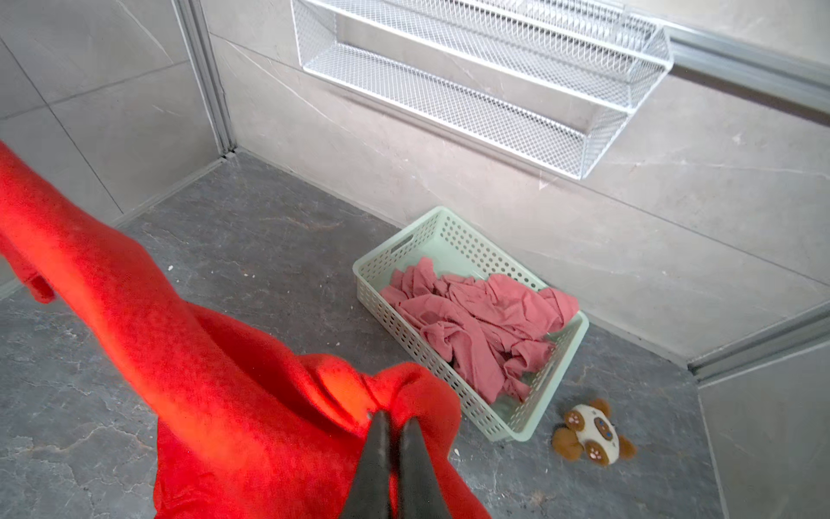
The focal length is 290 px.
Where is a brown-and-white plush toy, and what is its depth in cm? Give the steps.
Location: (589, 437)
Endpoints: (563, 457), (613, 426)
Size in pixels = sqrt((613 - 563)^2 + (457 - 426)^2) = 59 px
Real size: about 8.8 cm
Depth = focal length * real size / size in pixels = 290 * 8.8 / 59 = 43.3 cm
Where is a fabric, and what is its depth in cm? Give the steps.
Location: (485, 323)
Endpoints: (396, 270), (546, 359)
Size in pixels = sqrt((546 - 396)^2 + (359 - 270)^2) = 174 px
Real size: about 30.2 cm
Depth = focal length * real size / size in pixels = 290 * 30.2 / 174 = 50.3 cm
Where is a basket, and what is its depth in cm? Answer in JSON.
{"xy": [442, 238], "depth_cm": 64.8}
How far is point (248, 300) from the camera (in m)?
0.51
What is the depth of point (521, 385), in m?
0.44
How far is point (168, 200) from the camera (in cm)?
61.6
